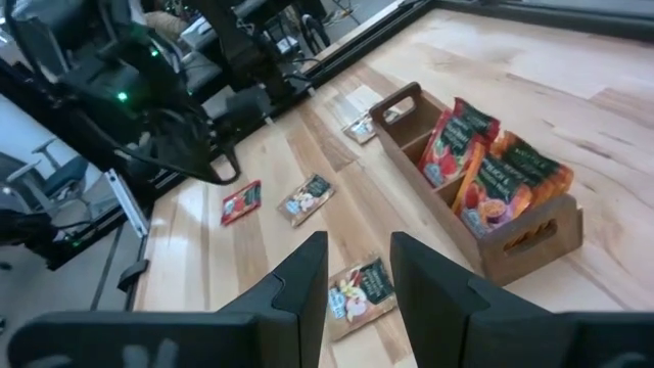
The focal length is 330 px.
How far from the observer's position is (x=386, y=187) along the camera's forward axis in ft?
1.317

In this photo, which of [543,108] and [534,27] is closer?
[543,108]

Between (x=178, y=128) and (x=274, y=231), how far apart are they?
0.177 m

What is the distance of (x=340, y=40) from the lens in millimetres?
811

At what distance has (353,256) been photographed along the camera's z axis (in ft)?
1.172

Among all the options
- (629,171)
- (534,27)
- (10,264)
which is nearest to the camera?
(629,171)

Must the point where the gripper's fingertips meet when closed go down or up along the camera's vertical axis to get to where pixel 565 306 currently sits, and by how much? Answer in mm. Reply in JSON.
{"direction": "down", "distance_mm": 66}

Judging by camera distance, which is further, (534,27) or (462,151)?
(534,27)

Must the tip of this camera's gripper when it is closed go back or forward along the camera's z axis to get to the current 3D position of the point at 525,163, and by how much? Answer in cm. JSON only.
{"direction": "forward", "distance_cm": 14.2}

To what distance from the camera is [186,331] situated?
36 millimetres

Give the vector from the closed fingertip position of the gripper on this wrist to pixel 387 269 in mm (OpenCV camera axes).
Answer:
(47, 62, 214)

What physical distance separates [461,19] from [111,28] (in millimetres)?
544

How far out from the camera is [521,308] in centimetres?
6.0

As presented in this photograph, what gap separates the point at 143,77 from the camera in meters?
0.347

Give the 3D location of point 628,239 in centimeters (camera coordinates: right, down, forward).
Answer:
(22.1, 3.9, 24.2)

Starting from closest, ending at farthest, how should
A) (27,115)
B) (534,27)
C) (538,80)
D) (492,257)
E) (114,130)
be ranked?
1. (492,257)
2. (114,130)
3. (538,80)
4. (534,27)
5. (27,115)

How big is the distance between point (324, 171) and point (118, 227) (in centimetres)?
52.5

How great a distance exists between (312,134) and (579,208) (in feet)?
1.373

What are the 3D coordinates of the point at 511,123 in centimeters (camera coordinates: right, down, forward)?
(20.6, -7.2, 37.3)

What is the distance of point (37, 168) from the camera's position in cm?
275.2

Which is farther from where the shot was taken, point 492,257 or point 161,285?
point 161,285

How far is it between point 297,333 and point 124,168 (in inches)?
29.07

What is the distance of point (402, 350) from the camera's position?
0.881ft

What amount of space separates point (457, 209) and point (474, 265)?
0.167 ft

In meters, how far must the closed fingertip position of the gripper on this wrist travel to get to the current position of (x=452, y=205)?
0.219

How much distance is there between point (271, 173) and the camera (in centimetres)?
55.6

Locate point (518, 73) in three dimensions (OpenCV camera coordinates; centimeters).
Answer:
(24.4, -14.6, 42.3)
